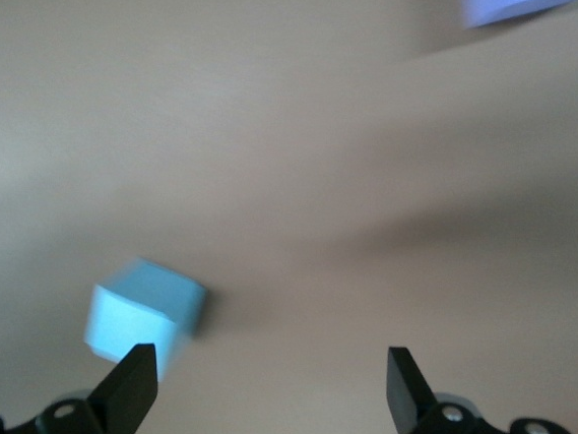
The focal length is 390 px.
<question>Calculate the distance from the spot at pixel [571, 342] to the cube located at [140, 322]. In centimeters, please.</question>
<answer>34.2</answer>
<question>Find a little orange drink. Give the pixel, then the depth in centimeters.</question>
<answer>No little orange drink in view.</answer>
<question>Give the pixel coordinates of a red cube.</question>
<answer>Not visible.</answer>
